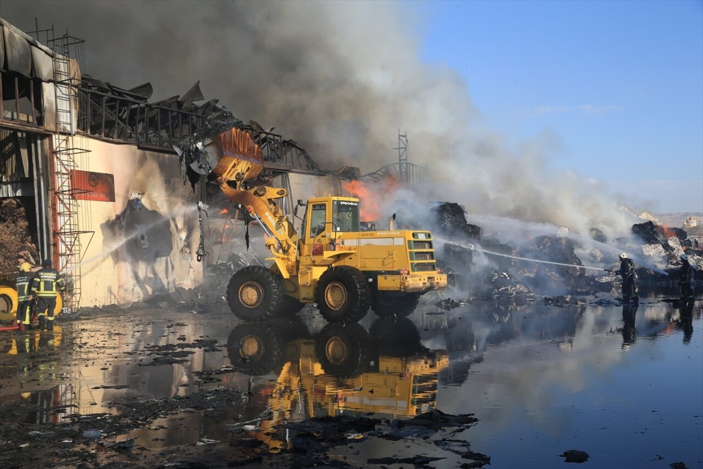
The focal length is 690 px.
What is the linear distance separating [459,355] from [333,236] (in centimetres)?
537

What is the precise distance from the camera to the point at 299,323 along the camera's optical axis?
52.5 ft

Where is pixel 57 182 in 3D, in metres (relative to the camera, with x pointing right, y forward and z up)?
(-7.69, 17.95, 1.37)

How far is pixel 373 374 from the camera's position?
957 centimetres

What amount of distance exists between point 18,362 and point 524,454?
8.19 meters

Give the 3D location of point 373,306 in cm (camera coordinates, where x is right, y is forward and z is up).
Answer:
(53, 1661, -174)

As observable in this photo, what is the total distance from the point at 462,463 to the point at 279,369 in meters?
4.74

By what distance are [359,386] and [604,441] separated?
10.6 feet

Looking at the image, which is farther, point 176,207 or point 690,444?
point 176,207

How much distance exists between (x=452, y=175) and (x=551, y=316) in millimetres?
21962

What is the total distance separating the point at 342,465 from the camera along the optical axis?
5.58 m

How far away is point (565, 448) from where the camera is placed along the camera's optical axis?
6.09 m

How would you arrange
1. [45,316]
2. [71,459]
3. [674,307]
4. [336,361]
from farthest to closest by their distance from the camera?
[674,307] → [45,316] → [336,361] → [71,459]

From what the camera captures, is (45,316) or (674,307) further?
(674,307)

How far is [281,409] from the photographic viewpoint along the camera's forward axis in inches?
294

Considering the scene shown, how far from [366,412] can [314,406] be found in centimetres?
63

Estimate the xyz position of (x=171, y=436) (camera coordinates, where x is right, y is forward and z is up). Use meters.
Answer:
(-1.70, 6.45, -1.90)

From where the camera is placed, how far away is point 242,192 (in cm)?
1616

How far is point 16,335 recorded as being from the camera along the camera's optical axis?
13938 mm

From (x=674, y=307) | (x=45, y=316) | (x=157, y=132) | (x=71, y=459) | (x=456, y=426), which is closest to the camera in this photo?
(x=71, y=459)

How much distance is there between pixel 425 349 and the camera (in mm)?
11852

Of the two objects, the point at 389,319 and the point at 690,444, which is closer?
the point at 690,444

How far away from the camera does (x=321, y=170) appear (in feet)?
102
